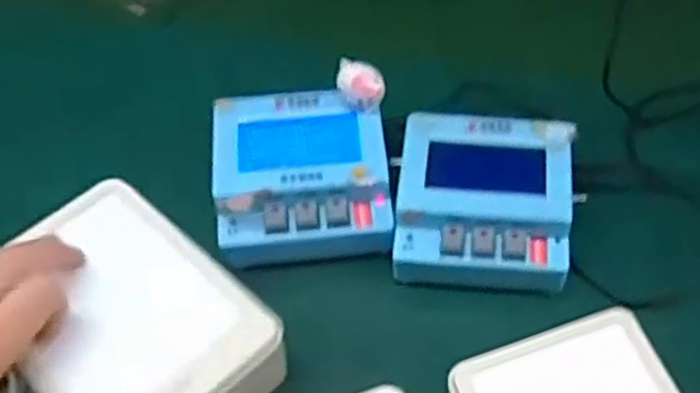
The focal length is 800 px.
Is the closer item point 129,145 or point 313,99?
point 313,99

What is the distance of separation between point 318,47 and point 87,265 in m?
0.373

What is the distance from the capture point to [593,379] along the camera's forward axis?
1.231 ft

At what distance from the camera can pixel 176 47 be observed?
29.51 inches

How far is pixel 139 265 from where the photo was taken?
0.436 m

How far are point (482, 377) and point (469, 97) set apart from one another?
219 millimetres

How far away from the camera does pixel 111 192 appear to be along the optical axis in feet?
1.495

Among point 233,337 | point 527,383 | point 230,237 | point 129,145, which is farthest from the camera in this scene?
point 129,145

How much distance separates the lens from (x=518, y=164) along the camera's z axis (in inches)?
18.66

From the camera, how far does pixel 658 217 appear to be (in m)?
0.457

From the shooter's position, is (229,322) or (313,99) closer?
(229,322)

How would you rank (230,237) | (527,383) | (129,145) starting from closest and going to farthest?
(527,383), (230,237), (129,145)

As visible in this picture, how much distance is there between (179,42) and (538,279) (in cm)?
43.6

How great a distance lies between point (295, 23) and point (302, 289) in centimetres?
34.5

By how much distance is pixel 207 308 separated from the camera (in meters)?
0.426

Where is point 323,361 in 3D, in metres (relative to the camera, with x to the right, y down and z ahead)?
(-0.015, 0.093, 0.450)

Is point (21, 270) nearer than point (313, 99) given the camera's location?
Yes

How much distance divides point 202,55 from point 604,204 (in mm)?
418

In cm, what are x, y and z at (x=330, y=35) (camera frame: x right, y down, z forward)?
(-1.6, -14.3, 74.2)

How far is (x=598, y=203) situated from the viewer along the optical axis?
1.556 ft

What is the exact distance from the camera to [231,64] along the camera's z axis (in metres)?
0.754

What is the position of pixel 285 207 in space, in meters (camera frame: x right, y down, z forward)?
(-0.037, 0.007, 0.478)

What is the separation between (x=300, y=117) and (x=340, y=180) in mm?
60
